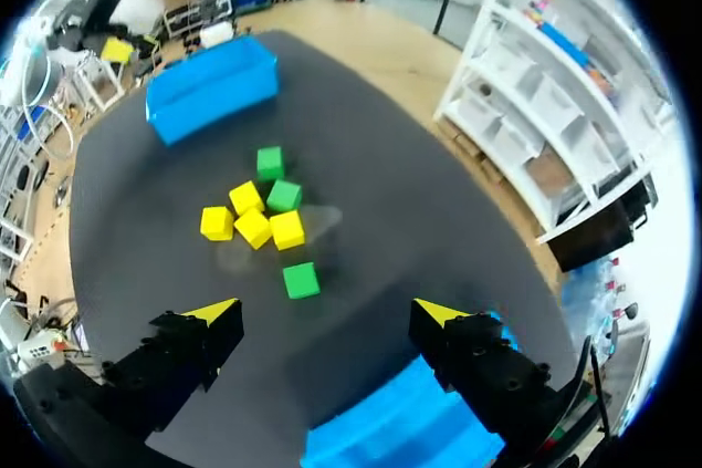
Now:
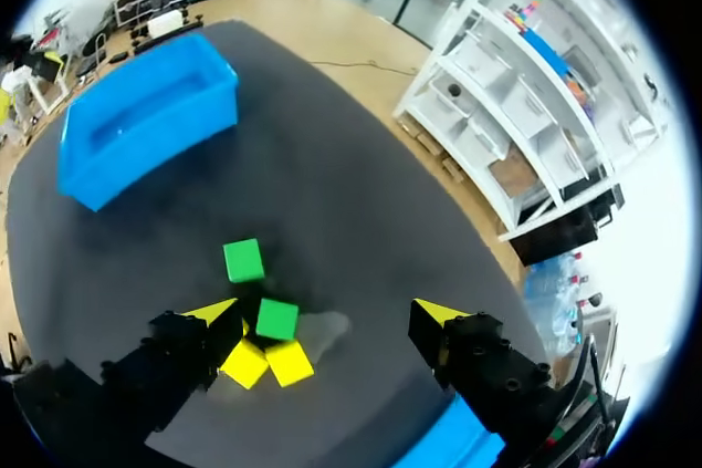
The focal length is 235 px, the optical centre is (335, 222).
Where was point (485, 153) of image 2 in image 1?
[519, 151]
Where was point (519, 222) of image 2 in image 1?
[556, 224]
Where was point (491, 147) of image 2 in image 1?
[524, 145]
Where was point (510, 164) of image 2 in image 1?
[545, 163]
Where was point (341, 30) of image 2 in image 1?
[383, 40]
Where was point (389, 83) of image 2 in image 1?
[430, 89]
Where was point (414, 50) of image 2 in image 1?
[453, 58]
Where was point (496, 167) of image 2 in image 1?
[532, 166]
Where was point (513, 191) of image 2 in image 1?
[550, 192]
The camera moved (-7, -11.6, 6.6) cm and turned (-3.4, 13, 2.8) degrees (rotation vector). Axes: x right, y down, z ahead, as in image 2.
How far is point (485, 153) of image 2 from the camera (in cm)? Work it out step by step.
Match in image 1: (519, 151)
Lens distortion: too large to triangulate
Estimated depth ~ 108.3 cm
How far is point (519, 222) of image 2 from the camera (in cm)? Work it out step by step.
Match in image 1: (556, 224)
Lens distortion: too large to triangulate
Estimated depth ~ 114.3 cm
